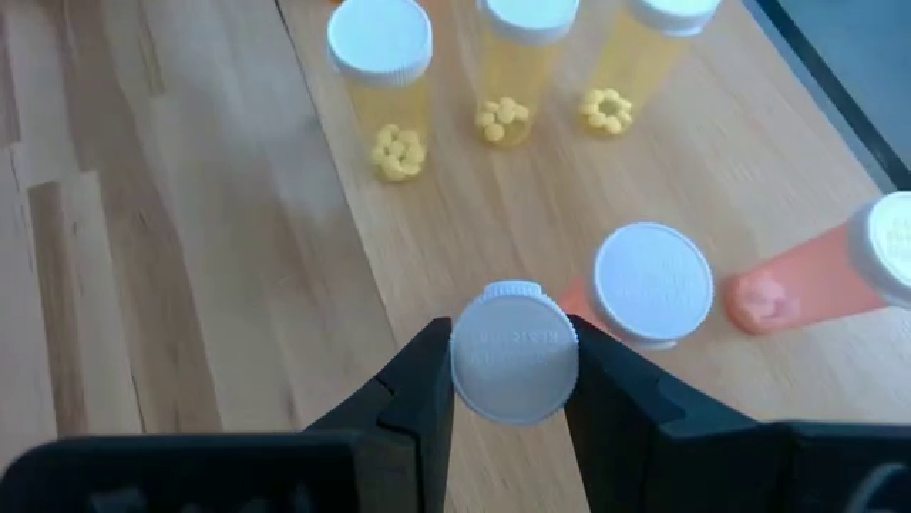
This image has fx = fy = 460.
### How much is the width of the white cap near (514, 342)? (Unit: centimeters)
Approximately 2.4 cm

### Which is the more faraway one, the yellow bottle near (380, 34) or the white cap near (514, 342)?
The yellow bottle

